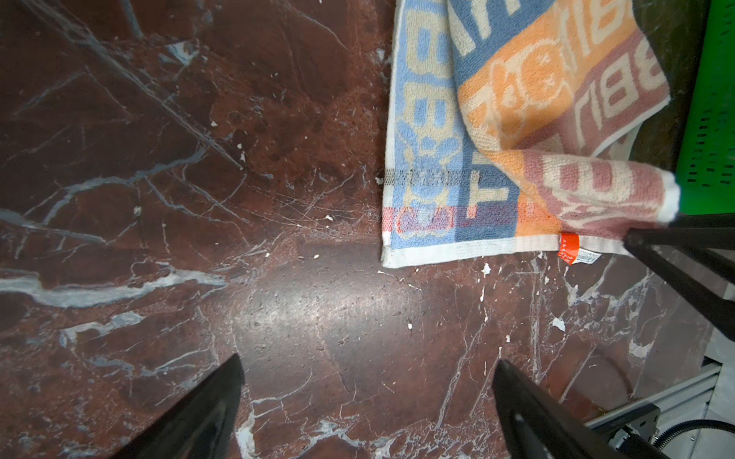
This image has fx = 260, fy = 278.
To get the orange tag at (570, 240) out of the picture by the shortest sideways route, do I slide it left or right?
A: right
B: left
A
From the camera's perspective, if the gripper moves sideways to knock the orange tag at (570, 240) aside, is the gripper side farthest from the orange tag at (570, 240) its left or right?
A: left
B: right
A
